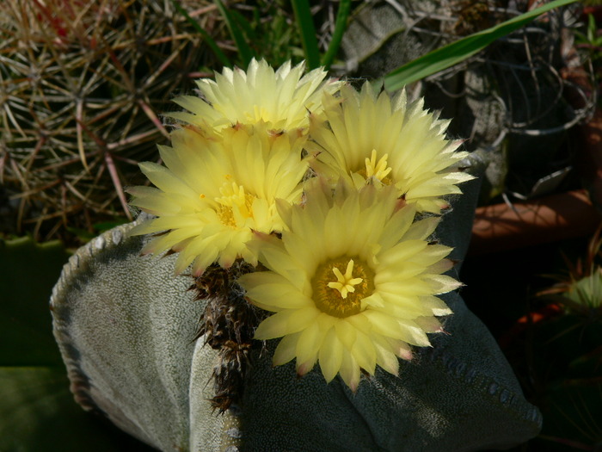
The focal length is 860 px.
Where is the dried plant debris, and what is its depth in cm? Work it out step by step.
Position in the image: (228, 328)
Opposite edges: (223, 268), (231, 404)
Size in the image = √((231 - 223)² + (404 - 268)²) = 136 px
Physical size ≈ 3.8 cm
Distance = focal length · physical size / size in the image = 860 · 3.8 / 136 = 24.0 cm
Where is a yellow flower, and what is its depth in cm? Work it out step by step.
Position in the image: (350, 281)
Opposite edges: (255, 337), (438, 221)
Size in the image = √((438 - 255)² + (337 - 221)²) = 217 px
Physical size ≈ 5.6 cm
Distance = focal length · physical size / size in the image = 860 · 5.6 / 217 = 22.2 cm
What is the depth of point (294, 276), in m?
0.222
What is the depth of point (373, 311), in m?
0.224
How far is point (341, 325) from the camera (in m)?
0.222
